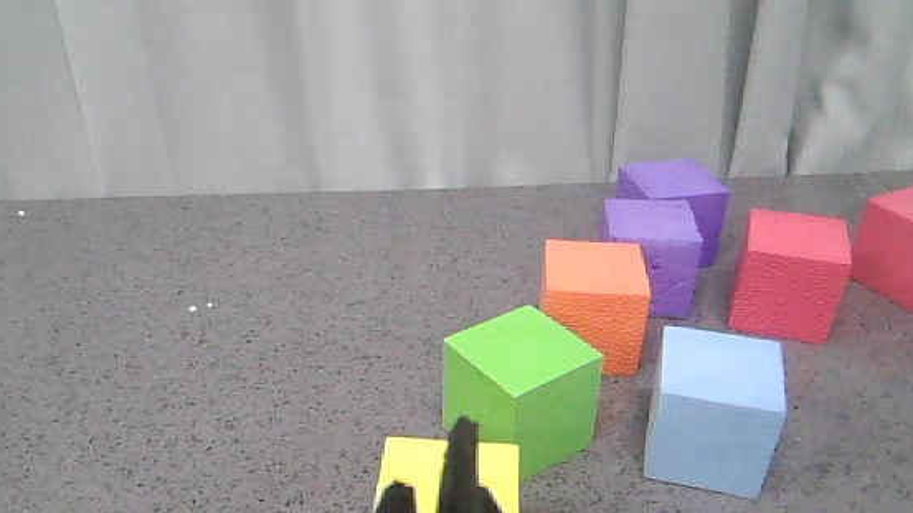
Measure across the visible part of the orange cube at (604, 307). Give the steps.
True size ≈ 6.1 cm
Edges: (542, 304), (648, 310)
Size in pixels = √((648 − 542)² + (310 − 304)²) = 106 px
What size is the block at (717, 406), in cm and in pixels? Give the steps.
True size ≈ 8.2 cm
Edges: (703, 487), (731, 335)
Size in pixels = √((731 − 703)² + (487 − 335)²) = 155 px
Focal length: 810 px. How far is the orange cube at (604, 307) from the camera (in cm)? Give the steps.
Depth = focal length × true size ÷ size in pixels = 810 × 6.1 ÷ 106 = 46.6 cm
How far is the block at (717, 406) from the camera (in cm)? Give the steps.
Depth = focal length × true size ÷ size in pixels = 810 × 8.2 ÷ 155 = 42.9 cm
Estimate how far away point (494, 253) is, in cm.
62.8
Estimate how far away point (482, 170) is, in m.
0.720
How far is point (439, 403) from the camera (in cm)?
48.0
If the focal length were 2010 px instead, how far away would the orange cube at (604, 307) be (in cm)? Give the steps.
Depth = focal length × true size ÷ size in pixels = 2010 × 6.1 ÷ 106 = 115.7 cm
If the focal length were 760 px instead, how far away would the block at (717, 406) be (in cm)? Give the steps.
Depth = focal length × true size ÷ size in pixels = 760 × 8.2 ÷ 155 = 40.2 cm
